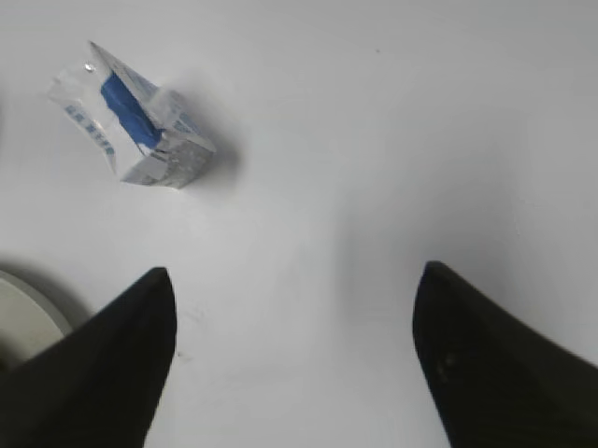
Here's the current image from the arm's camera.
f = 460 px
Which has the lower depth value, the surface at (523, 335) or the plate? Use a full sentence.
Weighing the surface at (523, 335) against the plate for camera distance, the nearer is the surface at (523, 335).
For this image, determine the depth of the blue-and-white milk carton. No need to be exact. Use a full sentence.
The camera is separated from the blue-and-white milk carton by 228 millimeters.
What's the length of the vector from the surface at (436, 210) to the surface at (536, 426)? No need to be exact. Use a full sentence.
The Euclidean distance from the surface at (436, 210) to the surface at (536, 426) measures 251 millimeters.
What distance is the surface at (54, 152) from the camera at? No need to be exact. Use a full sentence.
Along the camera's viewing axis, the surface at (54, 152) is 325 millimeters out.
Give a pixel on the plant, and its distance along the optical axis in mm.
I can't spot any plant.
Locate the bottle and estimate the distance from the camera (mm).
I can't see the bottle here.
